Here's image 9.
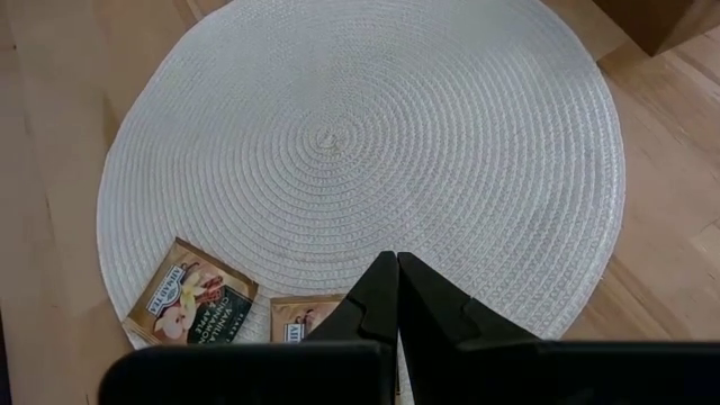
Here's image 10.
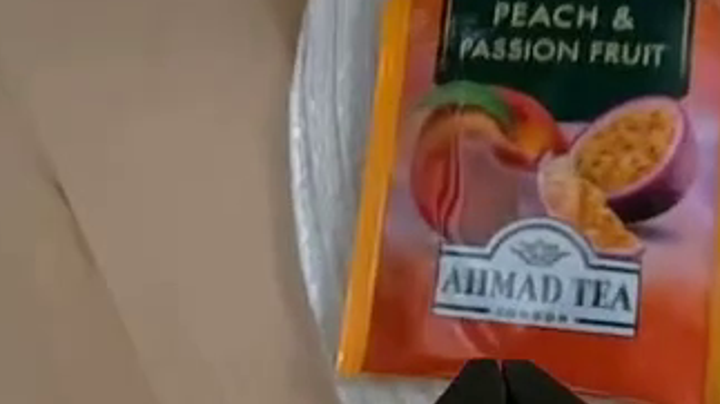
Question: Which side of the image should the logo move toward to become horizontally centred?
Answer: left

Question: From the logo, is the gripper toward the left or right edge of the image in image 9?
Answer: right

